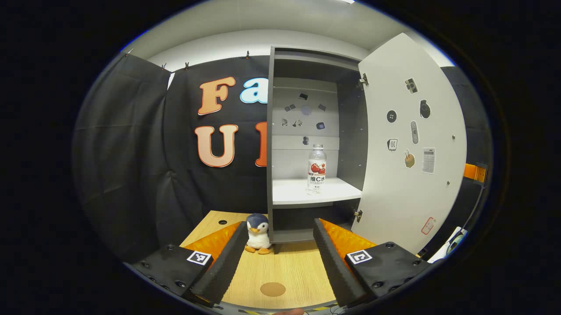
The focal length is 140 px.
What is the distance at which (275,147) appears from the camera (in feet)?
2.273

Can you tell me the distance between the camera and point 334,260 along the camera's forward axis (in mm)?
68

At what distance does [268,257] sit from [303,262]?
16.0 centimetres

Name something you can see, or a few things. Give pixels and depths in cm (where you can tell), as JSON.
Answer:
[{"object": "grey cabinet", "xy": [314, 70], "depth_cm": 48.7}, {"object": "small penguin plush", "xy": [257, 234], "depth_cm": 51.5}, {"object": "round brown coaster", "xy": [272, 289]}, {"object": "wooden table", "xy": [298, 267]}, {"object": "white shelf", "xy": [289, 192], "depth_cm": 51.3}, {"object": "clear bottle", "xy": [316, 169]}]

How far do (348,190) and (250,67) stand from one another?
1.096 meters

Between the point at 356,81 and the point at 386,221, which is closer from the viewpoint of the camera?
the point at 386,221

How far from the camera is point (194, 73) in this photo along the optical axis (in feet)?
2.533

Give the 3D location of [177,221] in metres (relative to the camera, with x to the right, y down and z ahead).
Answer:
(-0.789, 0.543, 0.775)

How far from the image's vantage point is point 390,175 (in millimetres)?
316

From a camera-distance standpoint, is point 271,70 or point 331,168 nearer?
point 271,70

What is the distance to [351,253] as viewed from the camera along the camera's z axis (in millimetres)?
68

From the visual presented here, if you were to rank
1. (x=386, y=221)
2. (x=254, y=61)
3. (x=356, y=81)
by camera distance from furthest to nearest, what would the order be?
(x=254, y=61) → (x=356, y=81) → (x=386, y=221)

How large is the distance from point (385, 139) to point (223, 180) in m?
0.934

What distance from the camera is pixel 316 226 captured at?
0.132 meters

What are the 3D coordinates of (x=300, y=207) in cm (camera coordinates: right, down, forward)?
(12.0, 29.8, 72.7)

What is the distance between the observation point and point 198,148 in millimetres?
859

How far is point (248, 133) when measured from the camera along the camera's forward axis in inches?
33.65

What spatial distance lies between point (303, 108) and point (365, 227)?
2.247ft
